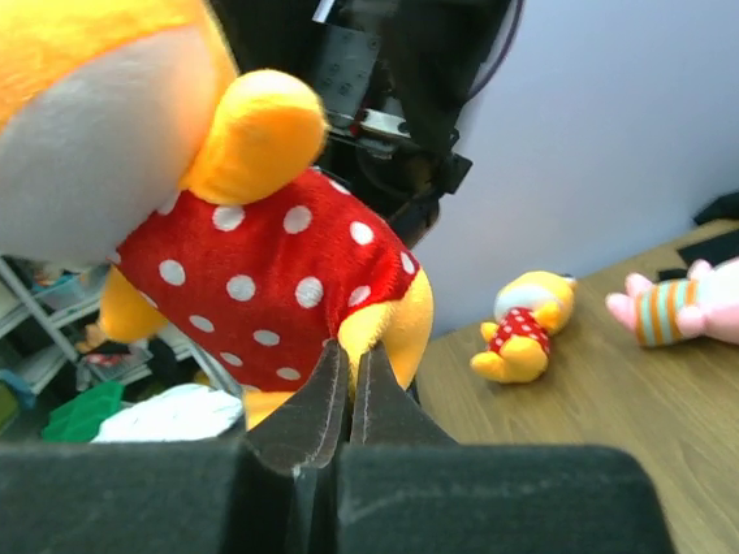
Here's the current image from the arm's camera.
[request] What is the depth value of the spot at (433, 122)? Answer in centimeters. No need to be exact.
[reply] roughly 20 cm
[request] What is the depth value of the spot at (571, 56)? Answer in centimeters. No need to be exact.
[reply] roughly 72 cm
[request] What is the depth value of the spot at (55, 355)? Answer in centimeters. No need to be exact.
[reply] roughly 248 cm
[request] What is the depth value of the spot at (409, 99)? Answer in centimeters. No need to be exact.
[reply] roughly 18 cm
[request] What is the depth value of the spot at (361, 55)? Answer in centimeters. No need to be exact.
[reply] roughly 24 cm
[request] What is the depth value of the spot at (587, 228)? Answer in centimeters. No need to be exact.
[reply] roughly 82 cm
